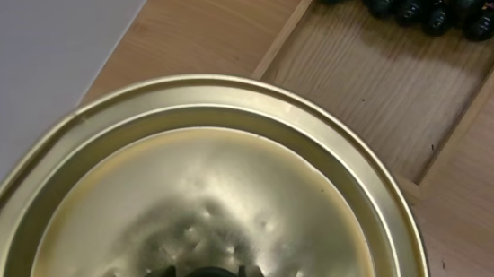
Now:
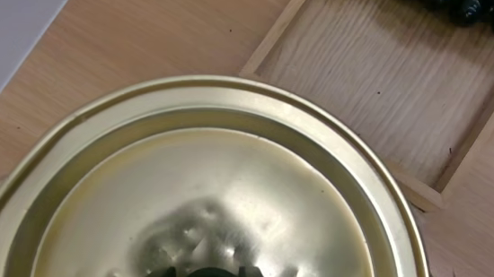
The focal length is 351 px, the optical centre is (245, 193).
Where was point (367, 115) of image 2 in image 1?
[353, 120]
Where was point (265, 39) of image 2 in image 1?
[260, 64]
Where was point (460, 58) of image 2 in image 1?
[440, 64]
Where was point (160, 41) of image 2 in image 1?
[181, 73]
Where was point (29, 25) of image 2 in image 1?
[86, 70]
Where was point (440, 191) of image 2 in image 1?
[420, 183]
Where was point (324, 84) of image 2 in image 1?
[314, 96]
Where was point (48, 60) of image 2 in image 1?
[99, 95]
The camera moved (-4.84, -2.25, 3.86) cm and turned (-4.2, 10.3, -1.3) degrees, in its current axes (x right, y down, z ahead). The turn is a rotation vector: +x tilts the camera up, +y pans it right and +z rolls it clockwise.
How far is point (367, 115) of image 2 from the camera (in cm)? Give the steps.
Match in image 1: (353, 120)
Lens distortion: small
With the camera's turn undone = (353, 120) rotated by (4.2, -10.3, 1.3) degrees = (290, 98)
Shift in x = 290 - 367 = -77 px
Pixels from centre = 290 - 245 = 45 px
Depth = (focal length * move right - pixels from centre * move ahead) / shift = (351 * (-4.84) - 45 * 3.86) / (-77) = (-1698.84 - 173.7) / (-77) = -1872.54 / (-77) = 24.3 cm
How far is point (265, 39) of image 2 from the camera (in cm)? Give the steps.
Match in image 1: (260, 64)
Lens distortion: small
With the camera's turn undone = (260, 64) rotated by (4.2, -10.3, 1.3) degrees = (199, 32)
Shift in x = 199 - 265 = -66 px
Pixels from centre = 199 - 245 = -46 px
Depth = (focal length * move right - pixels from centre * move ahead) / shift = (351 * (-4.84) - (-46) * 3.86) / (-66) = (-1698.84 - (-177.56)) / (-66) = -1521.28 / (-66) = 23.0 cm
